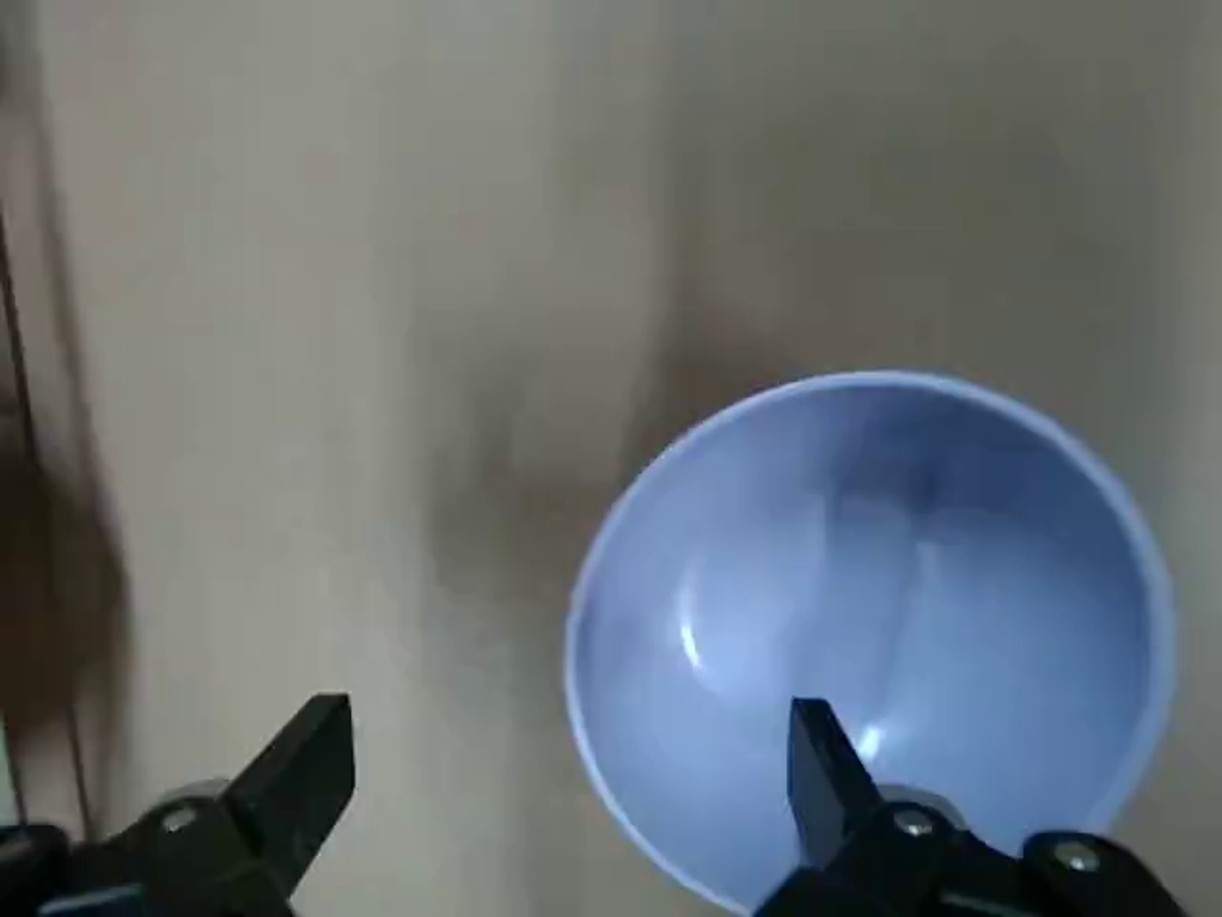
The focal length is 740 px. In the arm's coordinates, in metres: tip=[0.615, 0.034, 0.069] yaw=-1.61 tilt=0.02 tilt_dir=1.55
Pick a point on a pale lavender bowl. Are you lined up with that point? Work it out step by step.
Pale lavender bowl: pixel (879, 631)
Where the gripper would land: (585, 660)
Offset right in the image ≈ 0.084 m
Offset up in the image ≈ -0.006 m, after correcting for the viewing angle (in raw pixels, the point is above the landing spot)
Image right, in the arm's axes = (cos(yaw), sin(yaw)) = (cos(-1.61), sin(-1.61)) = (-0.039, -0.999)
Image up, in the arm's axes = (-sin(yaw), cos(yaw)) = (0.999, -0.039)
Move = offset right × image right + offset up × image up = 0.084 × (-0.039, -0.999) + (-0.006) × (0.999, -0.039) = (-0.009, -0.084) m
New position = tip + move = (0.615, 0.034) + (-0.009, -0.084) = (0.606, -0.050) m
Length of the move = √((-0.009)² + (-0.084)²) = 0.084 m
Lined up (within 0.02 m)? 0.084 ≥ 0.02, so no
